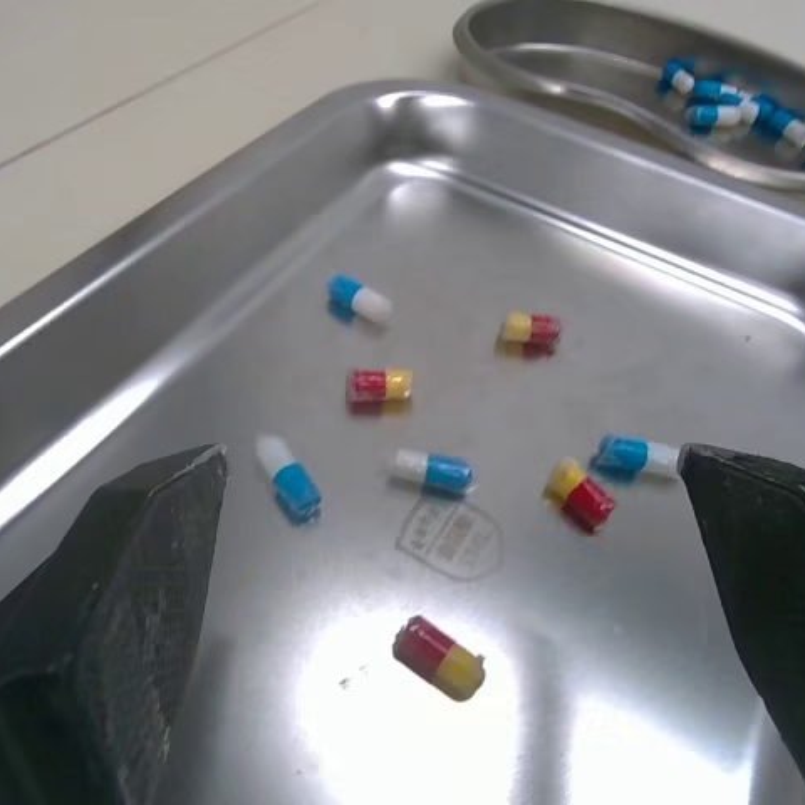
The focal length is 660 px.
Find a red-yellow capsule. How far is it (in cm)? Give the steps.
Position in the image: (438, 653)
Opposite edges: (399, 633), (480, 687)
Size in the image = sqrt((480 - 399)^2 + (687 - 633)^2) = 97 px
True size ≈ 1.8 cm
Depth = focal length * true size / size in the image = 660 * 1.8 / 97 = 12.2 cm
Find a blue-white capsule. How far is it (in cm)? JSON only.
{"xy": [285, 475], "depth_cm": 14.8}
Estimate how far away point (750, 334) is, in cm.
21.2
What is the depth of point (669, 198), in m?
0.216
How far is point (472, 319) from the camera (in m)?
0.199
